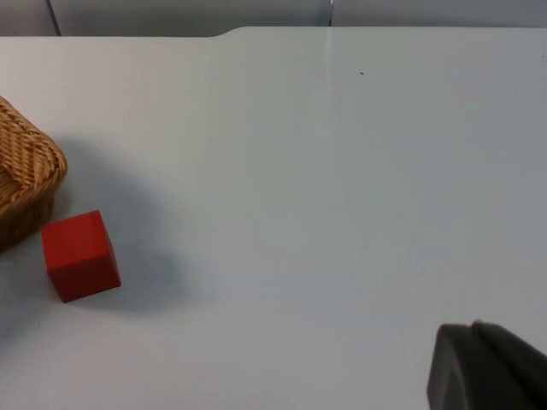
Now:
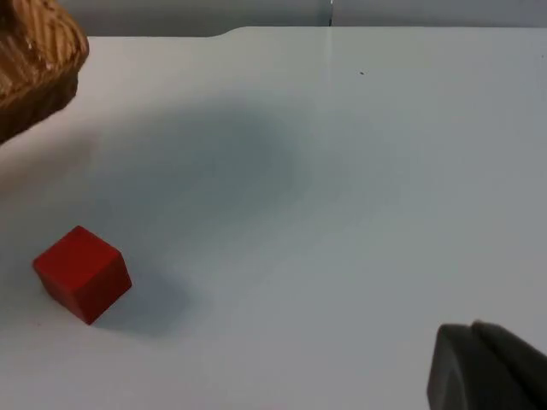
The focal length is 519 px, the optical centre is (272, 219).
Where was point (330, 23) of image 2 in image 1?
[330, 23]
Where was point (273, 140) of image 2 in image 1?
[272, 140]
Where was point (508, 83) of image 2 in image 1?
[507, 83]
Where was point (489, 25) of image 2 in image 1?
[488, 25]
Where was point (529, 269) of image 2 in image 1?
[527, 269]
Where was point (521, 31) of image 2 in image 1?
[521, 31]
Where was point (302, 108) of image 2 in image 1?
[302, 108]
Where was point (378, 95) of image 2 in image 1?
[377, 95]
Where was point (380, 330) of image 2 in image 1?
[378, 330]
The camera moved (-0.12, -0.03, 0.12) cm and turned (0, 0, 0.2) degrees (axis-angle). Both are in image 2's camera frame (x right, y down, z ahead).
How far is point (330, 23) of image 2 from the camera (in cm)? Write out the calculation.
In image 1: (330, 23)
Lens distortion: small
Corrected for the turn = (330, 23) rotated by (0, 0, -0.2) degrees = (329, 23)
Shift in x = 329 − 330 = -1 px, too small to triangulate
Depth by eye ≈ 78.9 cm
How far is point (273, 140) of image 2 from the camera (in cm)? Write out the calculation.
In image 1: (272, 140)
Lens distortion: small
Corrected for the turn = (272, 140) rotated by (0, 0, -0.2) degrees = (272, 140)
Shift in x = 272 − 273 = -1 px, too small to triangulate
Depth by eye ≈ 58.8 cm
